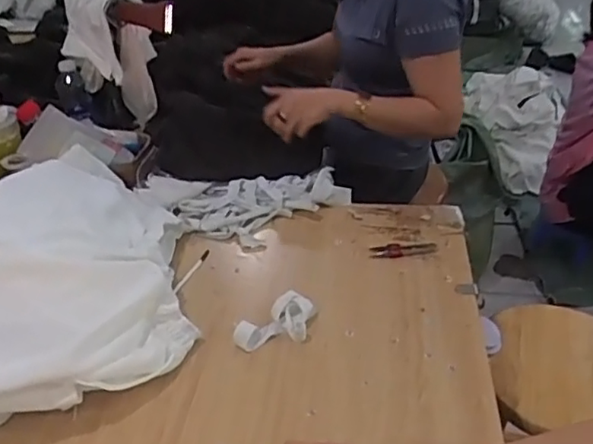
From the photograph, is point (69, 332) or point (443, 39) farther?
point (443, 39)

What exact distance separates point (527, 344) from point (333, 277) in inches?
14.68

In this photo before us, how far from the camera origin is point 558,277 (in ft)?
6.110

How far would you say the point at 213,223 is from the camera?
97.7 centimetres

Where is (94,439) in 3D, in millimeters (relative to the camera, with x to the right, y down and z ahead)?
(-227, 244, 685)

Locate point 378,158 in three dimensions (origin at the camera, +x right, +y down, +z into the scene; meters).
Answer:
(0.159, -0.123, 1.183)

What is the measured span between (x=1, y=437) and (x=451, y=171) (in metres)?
1.520

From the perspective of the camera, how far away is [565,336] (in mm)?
1019

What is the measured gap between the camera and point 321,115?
3.317 feet

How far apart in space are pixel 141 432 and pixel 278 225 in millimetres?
405

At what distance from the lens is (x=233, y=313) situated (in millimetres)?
811

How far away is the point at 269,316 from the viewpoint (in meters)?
0.831

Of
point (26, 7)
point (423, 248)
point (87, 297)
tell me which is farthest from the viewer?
point (26, 7)

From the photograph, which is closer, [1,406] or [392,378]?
[1,406]

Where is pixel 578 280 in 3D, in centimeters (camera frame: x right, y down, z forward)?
(84.8, 17.7, 182.8)

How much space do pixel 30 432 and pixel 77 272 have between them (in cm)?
18.8

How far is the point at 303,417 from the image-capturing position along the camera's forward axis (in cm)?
70.2

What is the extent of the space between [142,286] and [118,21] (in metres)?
0.536

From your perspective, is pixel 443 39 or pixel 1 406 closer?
pixel 1 406

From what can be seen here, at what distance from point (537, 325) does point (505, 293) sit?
0.865 m

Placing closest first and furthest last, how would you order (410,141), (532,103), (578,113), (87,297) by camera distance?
1. (87,297)
2. (410,141)
3. (578,113)
4. (532,103)

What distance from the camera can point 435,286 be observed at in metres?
0.862

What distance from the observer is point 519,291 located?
1867 mm
